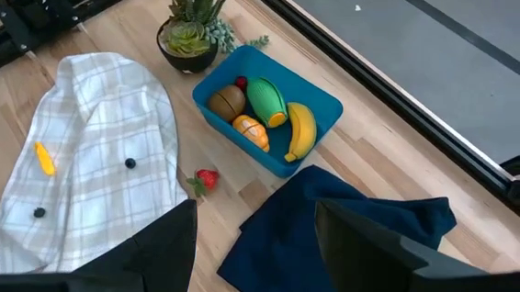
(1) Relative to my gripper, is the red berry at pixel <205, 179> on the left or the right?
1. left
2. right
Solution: 1
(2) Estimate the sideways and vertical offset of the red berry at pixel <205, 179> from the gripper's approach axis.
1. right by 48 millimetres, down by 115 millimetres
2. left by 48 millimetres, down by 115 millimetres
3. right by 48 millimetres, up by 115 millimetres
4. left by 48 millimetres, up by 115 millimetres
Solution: 2
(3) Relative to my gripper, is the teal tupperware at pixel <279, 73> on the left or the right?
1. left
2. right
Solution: 2
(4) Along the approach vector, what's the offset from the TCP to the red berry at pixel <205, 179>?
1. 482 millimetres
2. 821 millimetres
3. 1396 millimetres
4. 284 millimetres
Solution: 4
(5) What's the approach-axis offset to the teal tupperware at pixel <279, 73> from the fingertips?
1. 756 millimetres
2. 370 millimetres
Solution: 2
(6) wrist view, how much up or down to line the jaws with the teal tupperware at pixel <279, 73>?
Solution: Up by 20 millimetres.
